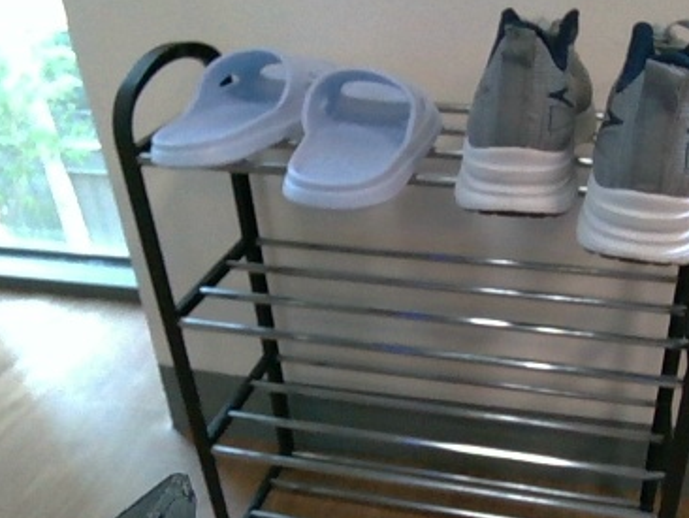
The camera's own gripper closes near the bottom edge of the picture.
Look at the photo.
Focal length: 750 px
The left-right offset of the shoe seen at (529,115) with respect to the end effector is 0.047 m right.
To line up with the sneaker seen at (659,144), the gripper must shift right.
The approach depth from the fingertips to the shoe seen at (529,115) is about 0.425 m.
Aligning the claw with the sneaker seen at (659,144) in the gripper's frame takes 0.118 m right and 0.055 m down.
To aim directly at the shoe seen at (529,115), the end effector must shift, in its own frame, down.
